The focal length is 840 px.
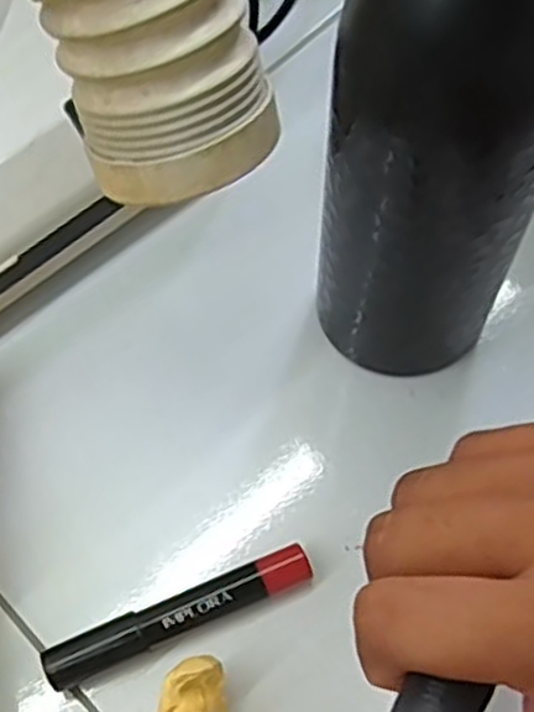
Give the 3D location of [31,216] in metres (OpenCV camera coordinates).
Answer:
(-0.097, -0.056, 0.352)

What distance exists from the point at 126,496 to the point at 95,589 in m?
0.042

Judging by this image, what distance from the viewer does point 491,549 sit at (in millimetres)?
196

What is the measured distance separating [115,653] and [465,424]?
0.561ft

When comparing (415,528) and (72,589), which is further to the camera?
(72,589)

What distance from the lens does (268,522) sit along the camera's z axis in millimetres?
333

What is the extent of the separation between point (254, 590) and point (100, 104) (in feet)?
0.581

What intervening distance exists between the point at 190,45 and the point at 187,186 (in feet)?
0.129

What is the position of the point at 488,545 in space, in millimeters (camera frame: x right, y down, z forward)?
(51, 44, 197)

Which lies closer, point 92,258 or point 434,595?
point 434,595

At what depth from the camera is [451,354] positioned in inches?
13.95

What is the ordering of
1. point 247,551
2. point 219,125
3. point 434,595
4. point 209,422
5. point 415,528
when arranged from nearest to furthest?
point 434,595 < point 415,528 < point 219,125 < point 247,551 < point 209,422

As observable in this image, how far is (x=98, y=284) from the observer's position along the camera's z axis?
37.6cm

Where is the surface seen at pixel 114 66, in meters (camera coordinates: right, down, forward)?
(-0.044, -0.080, 0.253)

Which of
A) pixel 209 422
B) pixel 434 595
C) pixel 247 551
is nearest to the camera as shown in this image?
pixel 434 595

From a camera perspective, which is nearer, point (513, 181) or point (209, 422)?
point (513, 181)

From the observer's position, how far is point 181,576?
0.325 m

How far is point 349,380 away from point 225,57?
148 millimetres

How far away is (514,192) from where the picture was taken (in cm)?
27.6

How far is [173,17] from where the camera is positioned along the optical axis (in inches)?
9.74

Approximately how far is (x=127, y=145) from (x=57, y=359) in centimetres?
13.2

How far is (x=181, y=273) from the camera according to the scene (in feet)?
1.230

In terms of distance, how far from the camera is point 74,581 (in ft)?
1.096
